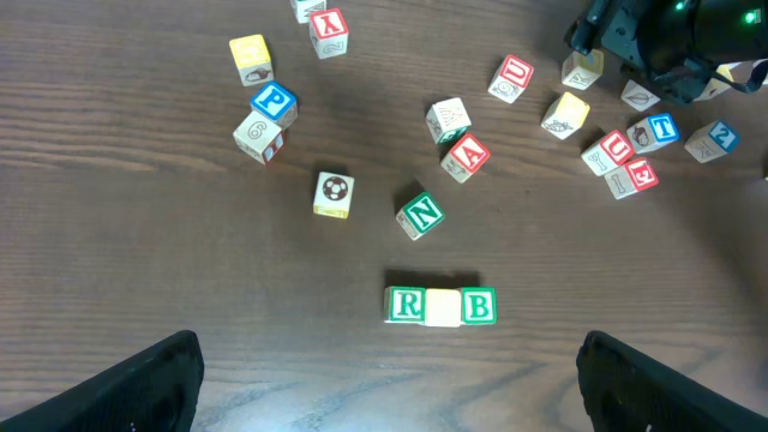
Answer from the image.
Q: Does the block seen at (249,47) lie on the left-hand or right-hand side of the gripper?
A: Left, no doubt.
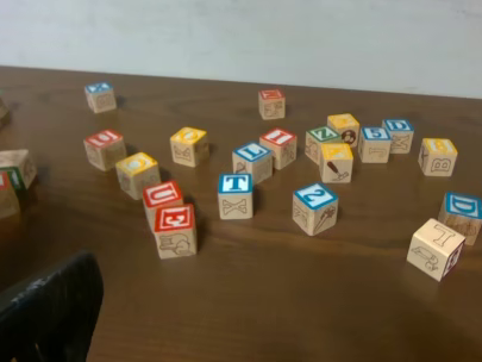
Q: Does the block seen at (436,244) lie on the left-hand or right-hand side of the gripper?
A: Right, no doubt.
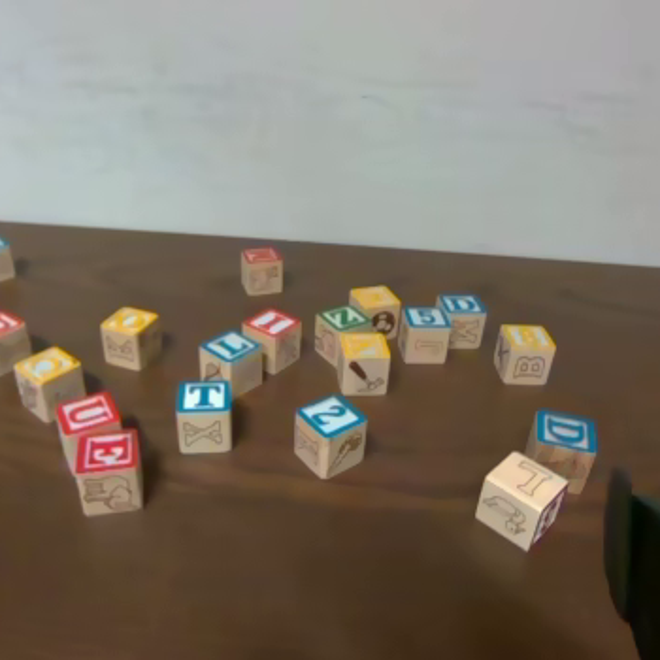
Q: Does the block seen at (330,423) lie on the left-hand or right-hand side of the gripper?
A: Right, no doubt.
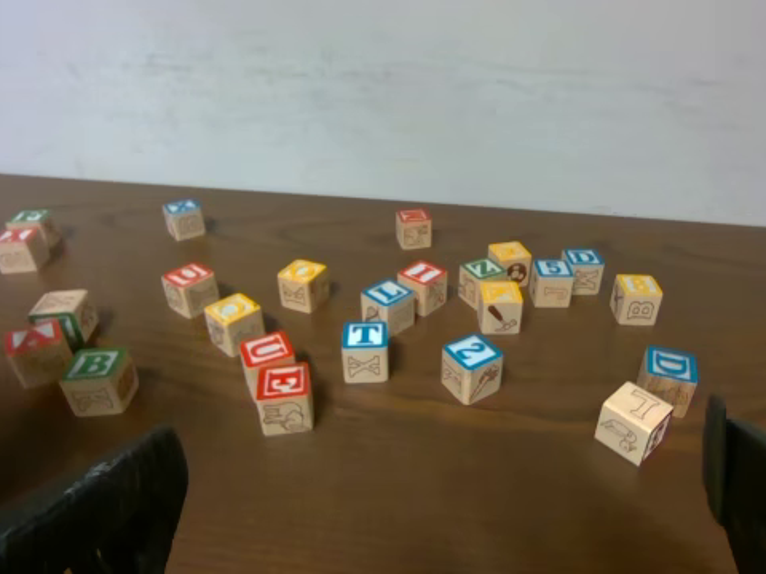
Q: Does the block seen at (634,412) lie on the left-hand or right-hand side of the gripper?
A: Right, no doubt.
